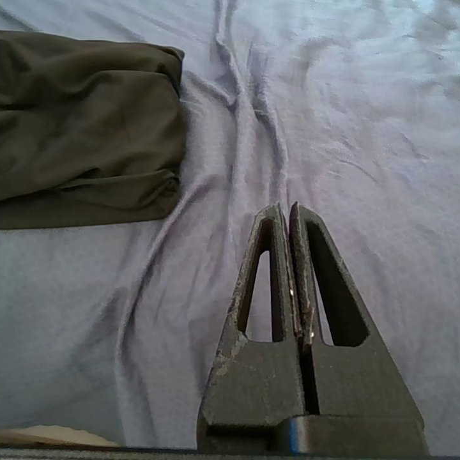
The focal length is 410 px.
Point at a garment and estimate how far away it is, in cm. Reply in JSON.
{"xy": [6, 121], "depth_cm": 30.3}
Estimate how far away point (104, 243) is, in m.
0.300
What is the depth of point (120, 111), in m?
0.310
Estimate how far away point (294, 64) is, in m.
0.475
